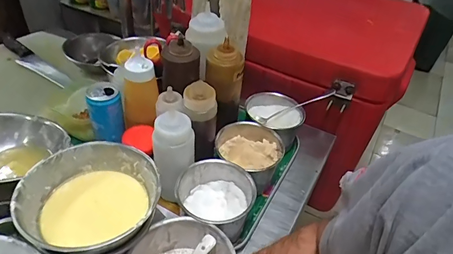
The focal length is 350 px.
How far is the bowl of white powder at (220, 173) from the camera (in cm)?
54.4
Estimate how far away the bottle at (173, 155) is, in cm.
55.5
